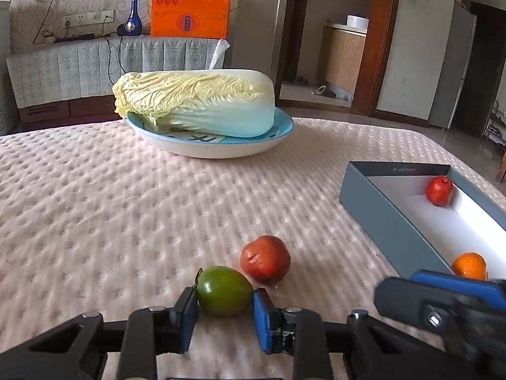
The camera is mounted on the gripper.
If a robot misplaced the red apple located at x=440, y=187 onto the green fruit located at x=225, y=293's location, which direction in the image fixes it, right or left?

right

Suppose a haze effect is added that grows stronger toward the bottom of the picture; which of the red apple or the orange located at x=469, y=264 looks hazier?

the orange

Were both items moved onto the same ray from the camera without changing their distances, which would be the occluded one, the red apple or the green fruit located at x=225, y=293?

the red apple

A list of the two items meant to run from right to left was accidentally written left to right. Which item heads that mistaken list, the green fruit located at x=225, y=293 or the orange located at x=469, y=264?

the green fruit

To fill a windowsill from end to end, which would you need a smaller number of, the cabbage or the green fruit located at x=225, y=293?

the cabbage

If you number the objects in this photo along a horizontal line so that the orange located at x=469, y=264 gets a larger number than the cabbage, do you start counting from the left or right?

left

